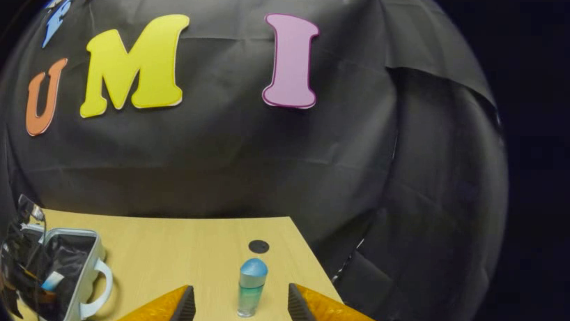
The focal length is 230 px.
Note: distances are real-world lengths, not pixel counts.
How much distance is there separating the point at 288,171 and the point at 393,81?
1.956 ft

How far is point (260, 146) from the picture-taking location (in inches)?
24.70

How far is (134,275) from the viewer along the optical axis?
1.101 feet

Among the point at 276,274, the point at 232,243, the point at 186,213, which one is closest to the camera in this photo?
the point at 276,274

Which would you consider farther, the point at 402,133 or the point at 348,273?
the point at 348,273

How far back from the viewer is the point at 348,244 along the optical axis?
85.6 cm

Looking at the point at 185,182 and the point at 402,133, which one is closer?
the point at 185,182

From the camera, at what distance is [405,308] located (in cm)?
59.4

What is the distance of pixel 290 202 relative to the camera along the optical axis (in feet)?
2.324

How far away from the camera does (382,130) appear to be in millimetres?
757

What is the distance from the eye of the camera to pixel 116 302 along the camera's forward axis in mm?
245

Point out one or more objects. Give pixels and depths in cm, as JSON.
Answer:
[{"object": "teal bottle", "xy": [252, 287], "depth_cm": 27.5}]

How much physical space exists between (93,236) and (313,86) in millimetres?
763

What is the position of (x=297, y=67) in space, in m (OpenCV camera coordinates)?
(0.047, -0.300, 0.570)

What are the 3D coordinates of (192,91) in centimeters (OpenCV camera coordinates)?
(-23.8, -22.0, 53.0)

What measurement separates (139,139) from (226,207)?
0.360 metres

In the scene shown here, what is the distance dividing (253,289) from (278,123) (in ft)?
1.601

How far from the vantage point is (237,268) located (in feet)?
1.445
